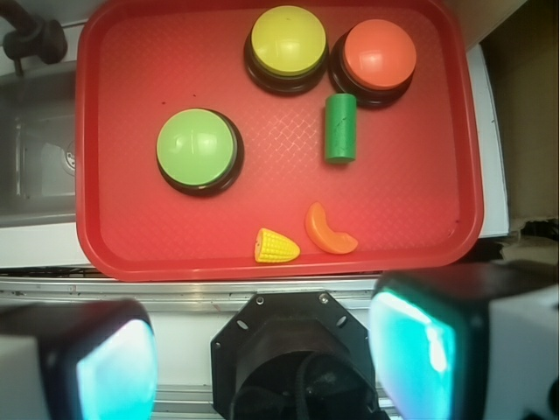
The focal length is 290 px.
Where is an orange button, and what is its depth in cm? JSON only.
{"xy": [378, 53], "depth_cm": 26.8}
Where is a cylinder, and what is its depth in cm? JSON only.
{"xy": [339, 129], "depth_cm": 27.3}
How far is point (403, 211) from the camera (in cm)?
30.3
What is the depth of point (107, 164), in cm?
30.3
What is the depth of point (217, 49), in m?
0.31
